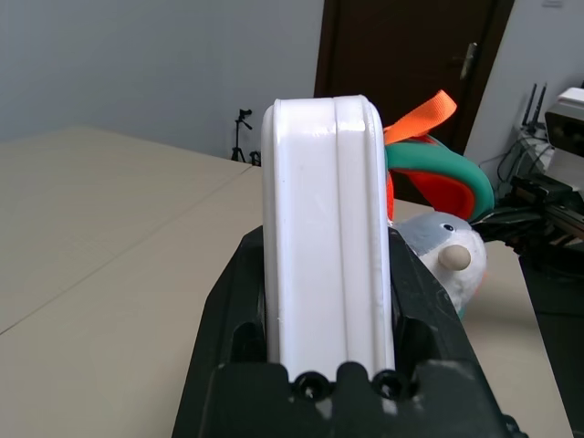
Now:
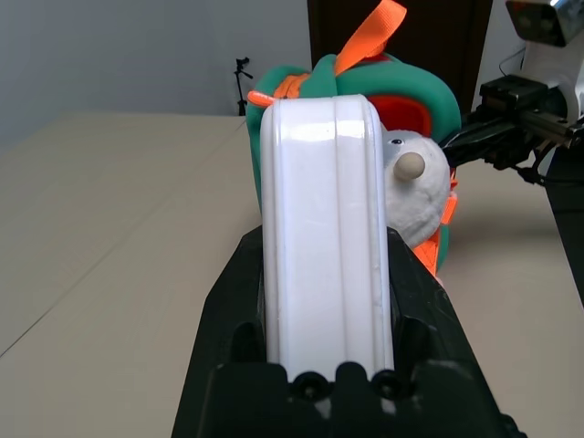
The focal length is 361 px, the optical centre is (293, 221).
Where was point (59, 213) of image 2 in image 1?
[53, 212]
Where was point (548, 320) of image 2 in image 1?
[531, 406]
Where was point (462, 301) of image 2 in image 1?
hidden
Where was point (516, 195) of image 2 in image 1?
[499, 283]
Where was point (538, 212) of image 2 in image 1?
[519, 302]
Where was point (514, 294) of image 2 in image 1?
[499, 375]
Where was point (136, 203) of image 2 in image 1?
[136, 219]
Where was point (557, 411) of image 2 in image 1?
out of view
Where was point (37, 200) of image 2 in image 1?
[31, 195]
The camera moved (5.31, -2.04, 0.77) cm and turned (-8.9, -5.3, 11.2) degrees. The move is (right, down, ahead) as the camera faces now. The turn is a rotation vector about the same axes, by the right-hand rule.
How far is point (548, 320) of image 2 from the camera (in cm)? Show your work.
Same point in image 1: (531, 406)
Lens distortion: small
With the camera's turn undone = (531, 406) rotated by (8.9, 5.3, -11.2) degrees = (594, 298)
Disparity in x = 594 - 548 = 46 px
Pixels from centre = 594 - 293 = 301 px
Depth = (focal length * move right - pixels from centre * move ahead) / disparity = (361 * 5.31 - 301 * 0.77) / 46 = (1916.91 - 231.77) / 46 = 1685.14 / 46 = 36.6 cm
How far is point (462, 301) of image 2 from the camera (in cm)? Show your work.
Same point in image 1: hidden, so can't triangulate
Estimated depth ~ 39.2 cm
